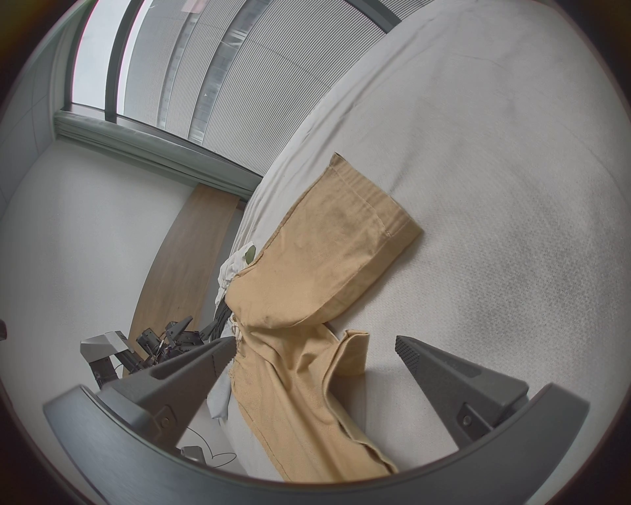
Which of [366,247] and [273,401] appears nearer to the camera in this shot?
[366,247]

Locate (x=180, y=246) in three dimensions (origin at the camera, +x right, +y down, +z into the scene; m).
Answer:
(-0.899, -0.047, 0.958)

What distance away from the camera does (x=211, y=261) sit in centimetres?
104.6

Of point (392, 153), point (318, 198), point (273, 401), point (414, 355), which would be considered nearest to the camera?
point (414, 355)

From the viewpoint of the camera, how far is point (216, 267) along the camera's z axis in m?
1.068

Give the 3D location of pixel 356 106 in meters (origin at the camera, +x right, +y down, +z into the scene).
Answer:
(0.090, -0.319, 0.293)

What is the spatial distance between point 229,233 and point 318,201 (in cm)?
120.1

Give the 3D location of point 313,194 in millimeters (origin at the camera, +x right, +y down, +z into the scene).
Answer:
(-2, -109, 304)

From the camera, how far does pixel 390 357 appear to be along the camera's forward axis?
102mm

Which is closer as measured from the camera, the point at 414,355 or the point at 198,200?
the point at 414,355

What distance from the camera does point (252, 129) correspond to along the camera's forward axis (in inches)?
39.73

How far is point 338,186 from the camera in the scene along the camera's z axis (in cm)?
24.0

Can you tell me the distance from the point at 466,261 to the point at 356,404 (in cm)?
13.0

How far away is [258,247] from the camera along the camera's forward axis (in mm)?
526

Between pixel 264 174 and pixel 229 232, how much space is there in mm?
542

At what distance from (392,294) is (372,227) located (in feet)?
0.194

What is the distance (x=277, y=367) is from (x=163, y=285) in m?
1.071

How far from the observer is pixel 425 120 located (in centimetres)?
13.6

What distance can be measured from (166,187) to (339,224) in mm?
1635

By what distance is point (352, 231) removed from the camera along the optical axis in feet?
0.583

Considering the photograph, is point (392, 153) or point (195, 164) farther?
point (195, 164)

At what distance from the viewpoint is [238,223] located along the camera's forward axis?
1344 mm

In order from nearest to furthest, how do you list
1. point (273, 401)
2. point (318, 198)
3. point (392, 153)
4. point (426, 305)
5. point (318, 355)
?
point (426, 305) < point (318, 355) < point (392, 153) < point (273, 401) < point (318, 198)
